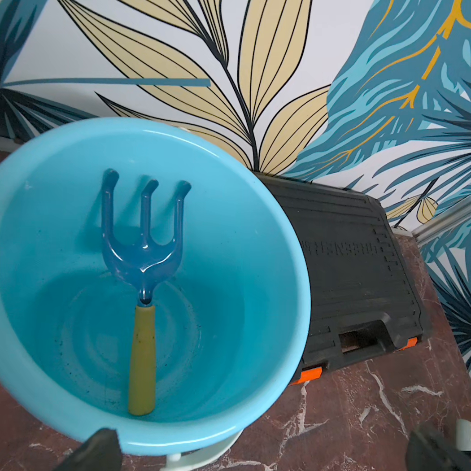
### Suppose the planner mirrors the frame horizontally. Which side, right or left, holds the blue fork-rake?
right

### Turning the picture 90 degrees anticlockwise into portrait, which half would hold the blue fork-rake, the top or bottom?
bottom

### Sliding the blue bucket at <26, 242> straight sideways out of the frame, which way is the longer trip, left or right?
right

